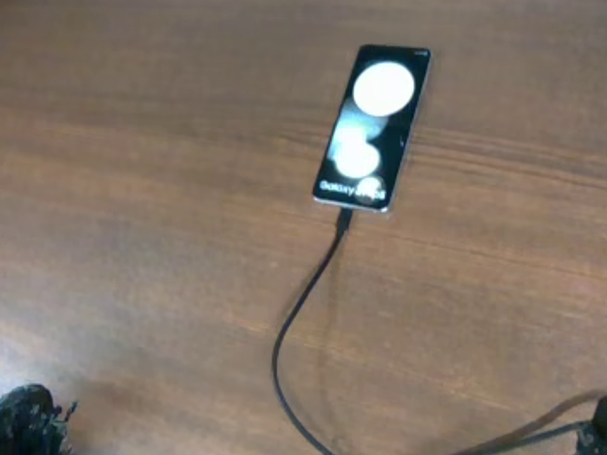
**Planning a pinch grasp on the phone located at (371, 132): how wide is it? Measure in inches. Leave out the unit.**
2.8

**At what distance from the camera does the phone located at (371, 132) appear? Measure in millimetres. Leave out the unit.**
497

